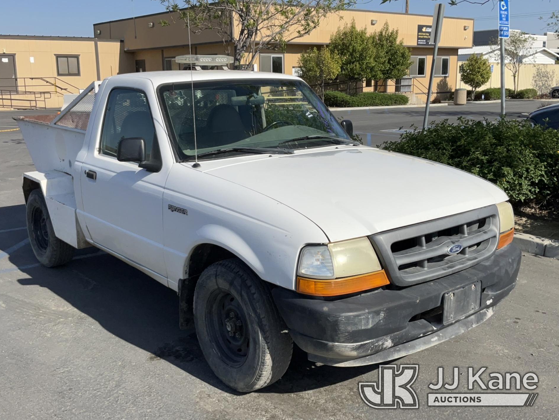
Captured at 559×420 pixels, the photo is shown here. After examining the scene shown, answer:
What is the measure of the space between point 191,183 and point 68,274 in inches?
111

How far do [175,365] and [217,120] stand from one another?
1807 millimetres

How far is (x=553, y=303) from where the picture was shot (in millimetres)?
5059

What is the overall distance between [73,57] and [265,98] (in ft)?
118

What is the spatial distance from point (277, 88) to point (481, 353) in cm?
267

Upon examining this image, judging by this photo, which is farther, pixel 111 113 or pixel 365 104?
pixel 365 104

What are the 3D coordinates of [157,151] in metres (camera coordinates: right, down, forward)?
(-0.87, -0.41, 4.17)

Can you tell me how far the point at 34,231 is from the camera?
6.24 metres

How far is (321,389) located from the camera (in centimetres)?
375

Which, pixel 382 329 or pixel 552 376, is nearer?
pixel 382 329

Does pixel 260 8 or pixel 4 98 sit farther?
pixel 4 98

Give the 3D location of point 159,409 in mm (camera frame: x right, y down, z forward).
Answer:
(-723, 1201, 3519)

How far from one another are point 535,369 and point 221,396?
6.99 feet

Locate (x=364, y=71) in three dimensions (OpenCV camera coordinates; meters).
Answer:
(4.97, -8.08, 33.98)

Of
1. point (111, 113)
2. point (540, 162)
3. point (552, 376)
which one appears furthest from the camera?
point (540, 162)

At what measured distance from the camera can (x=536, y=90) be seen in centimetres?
4589

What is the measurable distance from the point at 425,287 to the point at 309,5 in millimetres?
9735

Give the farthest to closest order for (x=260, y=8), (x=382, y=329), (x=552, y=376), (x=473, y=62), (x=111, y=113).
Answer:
(x=473, y=62) > (x=260, y=8) > (x=111, y=113) > (x=552, y=376) > (x=382, y=329)

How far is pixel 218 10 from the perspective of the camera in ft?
38.6

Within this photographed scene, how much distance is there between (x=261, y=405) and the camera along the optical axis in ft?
11.7

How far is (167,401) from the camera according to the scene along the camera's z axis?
11.8 ft

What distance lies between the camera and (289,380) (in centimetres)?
386

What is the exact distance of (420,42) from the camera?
38399 millimetres
